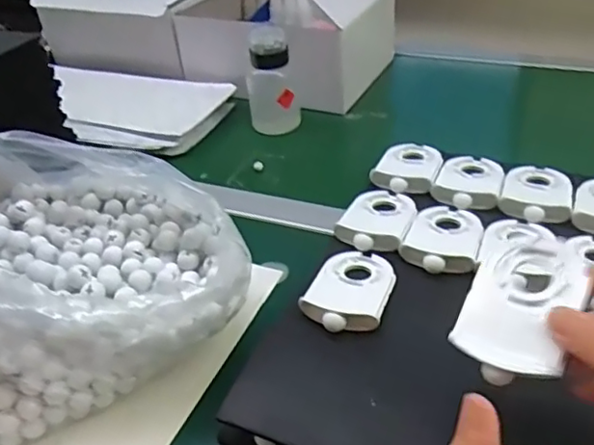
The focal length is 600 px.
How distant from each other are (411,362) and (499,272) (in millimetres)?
97

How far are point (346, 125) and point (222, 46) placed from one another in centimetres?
23.1

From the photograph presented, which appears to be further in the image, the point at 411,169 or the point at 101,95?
the point at 101,95

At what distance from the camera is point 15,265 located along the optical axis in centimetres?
46.2

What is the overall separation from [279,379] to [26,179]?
290 millimetres

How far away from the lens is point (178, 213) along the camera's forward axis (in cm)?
48.9

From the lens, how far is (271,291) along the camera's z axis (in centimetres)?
51.7

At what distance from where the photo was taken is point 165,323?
0.387 m

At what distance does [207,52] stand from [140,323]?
56.9 centimetres

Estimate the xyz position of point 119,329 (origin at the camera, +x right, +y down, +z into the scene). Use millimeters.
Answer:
(-113, 68, 381)

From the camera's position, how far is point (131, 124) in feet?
2.379

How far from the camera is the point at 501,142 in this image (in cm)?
194.9

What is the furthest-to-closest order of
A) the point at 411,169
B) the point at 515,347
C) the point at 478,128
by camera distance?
1. the point at 478,128
2. the point at 411,169
3. the point at 515,347

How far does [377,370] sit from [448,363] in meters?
0.048

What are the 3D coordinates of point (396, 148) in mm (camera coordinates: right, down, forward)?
(102, -76, 617)

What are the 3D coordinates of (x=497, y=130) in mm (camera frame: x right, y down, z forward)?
(651, -299, 1954)

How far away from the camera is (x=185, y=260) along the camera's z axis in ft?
1.510

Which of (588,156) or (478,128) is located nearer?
(588,156)

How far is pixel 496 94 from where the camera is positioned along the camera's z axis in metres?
1.925

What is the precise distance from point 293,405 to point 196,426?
7.7 cm

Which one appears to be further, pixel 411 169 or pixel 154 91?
pixel 154 91

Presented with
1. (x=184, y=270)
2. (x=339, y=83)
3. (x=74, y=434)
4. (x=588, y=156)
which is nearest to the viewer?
(x=74, y=434)

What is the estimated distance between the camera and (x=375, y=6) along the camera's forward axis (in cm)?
79.2
